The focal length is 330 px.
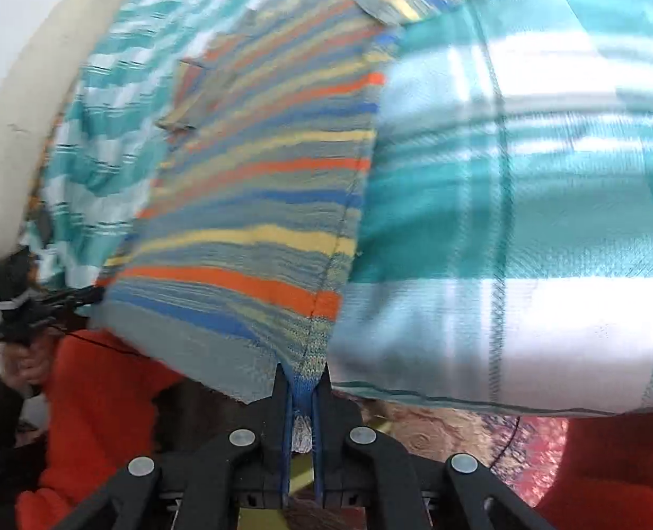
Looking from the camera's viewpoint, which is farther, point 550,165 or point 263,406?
point 550,165

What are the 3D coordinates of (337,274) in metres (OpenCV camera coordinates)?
(0.004, 0.004, 0.134)

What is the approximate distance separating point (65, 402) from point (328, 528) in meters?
0.662

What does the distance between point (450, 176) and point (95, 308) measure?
16.28 inches

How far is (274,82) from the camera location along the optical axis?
0.288m

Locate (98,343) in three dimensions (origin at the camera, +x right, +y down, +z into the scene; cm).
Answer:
(-34.5, 11.5, 39.8)

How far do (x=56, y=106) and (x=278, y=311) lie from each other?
1.205 metres

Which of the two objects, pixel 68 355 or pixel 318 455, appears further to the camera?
pixel 68 355

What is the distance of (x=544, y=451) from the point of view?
41.5 centimetres

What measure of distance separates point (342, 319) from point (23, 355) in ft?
1.402

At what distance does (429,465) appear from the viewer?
0.222 feet

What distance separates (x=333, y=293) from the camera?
130 millimetres

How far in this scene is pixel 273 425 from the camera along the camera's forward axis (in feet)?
0.263

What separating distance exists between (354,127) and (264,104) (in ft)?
0.438

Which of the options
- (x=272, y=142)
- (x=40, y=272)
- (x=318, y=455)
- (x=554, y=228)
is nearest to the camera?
(x=318, y=455)

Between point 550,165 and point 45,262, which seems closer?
point 550,165

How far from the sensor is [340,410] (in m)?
0.089

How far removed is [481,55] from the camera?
16.3 centimetres

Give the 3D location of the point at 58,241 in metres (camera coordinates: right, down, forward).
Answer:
(-0.654, -0.074, 0.603)

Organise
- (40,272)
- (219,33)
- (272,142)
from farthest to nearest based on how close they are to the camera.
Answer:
1. (40,272)
2. (219,33)
3. (272,142)

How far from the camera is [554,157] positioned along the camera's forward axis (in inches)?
4.91

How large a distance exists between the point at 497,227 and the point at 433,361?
0.227 feet

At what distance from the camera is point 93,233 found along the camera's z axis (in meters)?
0.579
